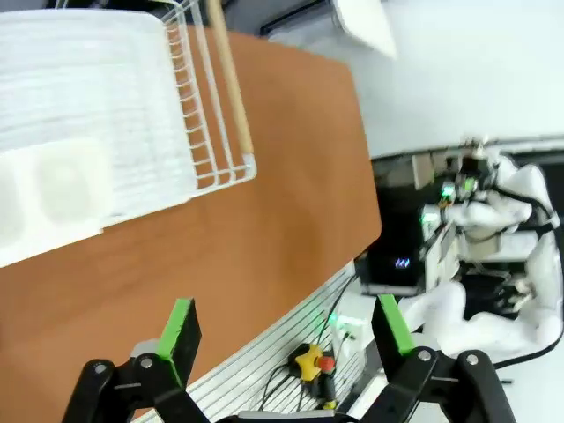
How far is the rack at 198,115 from where the picture was taken in centimetres?
Answer:
around 48.7 cm
Which has the larger depth value, the spot at pixel 48,58 or the table at 265,229?
Answer:
the table at 265,229
Measure the rack at 198,115 to the table at 265,229, straight line. In centimetres, please.
Answer:
around 24.1 cm
